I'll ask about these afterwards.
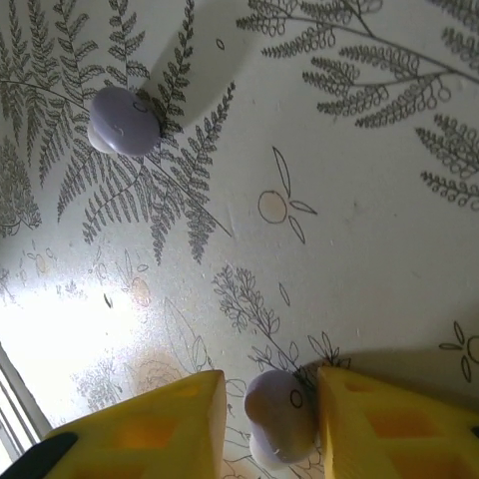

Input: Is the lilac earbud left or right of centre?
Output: Left
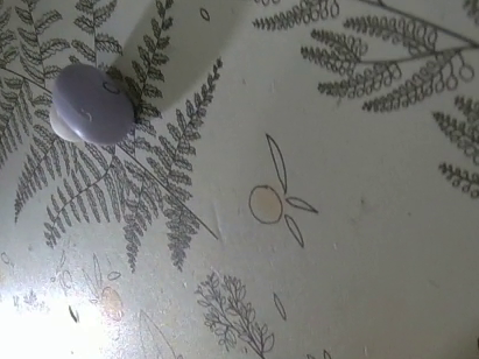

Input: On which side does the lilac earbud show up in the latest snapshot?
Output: Left
